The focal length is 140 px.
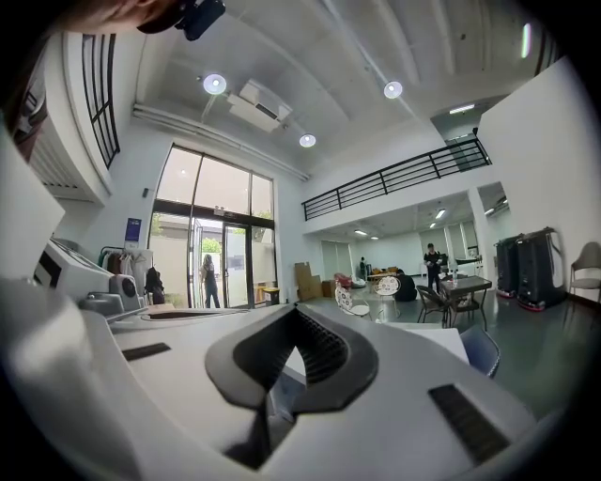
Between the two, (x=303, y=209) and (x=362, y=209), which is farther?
(x=303, y=209)

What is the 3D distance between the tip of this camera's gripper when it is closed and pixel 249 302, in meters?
4.122

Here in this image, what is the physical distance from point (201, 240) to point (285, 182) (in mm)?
3367

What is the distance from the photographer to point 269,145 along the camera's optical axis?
4.384 m

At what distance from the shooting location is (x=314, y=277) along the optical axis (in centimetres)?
477.8

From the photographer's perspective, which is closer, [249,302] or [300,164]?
[249,302]

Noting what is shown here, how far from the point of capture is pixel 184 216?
2851mm

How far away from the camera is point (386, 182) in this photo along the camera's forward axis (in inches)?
138.07

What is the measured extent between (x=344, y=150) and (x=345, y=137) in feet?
1.776

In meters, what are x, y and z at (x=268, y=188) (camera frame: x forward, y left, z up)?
(4.765, 1.106, 1.768)

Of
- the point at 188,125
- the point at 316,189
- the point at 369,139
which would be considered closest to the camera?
the point at 188,125

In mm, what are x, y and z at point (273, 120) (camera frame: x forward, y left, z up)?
(3264, 722, 3300)

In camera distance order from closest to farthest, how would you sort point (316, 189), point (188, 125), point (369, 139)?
point (188, 125), point (369, 139), point (316, 189)

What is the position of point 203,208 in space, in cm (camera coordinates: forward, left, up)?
(318.2, 246.0, 78.1)

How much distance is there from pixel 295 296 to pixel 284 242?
1736 mm

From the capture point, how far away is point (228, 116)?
3.104 m

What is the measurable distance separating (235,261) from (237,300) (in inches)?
41.39

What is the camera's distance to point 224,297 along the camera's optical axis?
3274 mm

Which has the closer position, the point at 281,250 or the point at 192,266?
the point at 192,266

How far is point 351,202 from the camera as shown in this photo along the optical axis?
4.265m

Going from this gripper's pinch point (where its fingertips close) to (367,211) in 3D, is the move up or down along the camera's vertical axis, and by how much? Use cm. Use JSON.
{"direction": "up", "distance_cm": 82.8}

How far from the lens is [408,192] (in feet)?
10.039

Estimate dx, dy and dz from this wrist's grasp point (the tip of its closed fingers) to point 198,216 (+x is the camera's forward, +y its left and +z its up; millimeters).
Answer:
(2971, 2505, 603)

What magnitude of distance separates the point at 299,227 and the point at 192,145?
4224mm

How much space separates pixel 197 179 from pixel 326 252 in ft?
16.629

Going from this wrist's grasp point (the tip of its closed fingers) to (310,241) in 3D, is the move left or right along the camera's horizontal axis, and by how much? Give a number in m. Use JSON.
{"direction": "right", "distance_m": 0.409}

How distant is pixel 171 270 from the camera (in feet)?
8.122
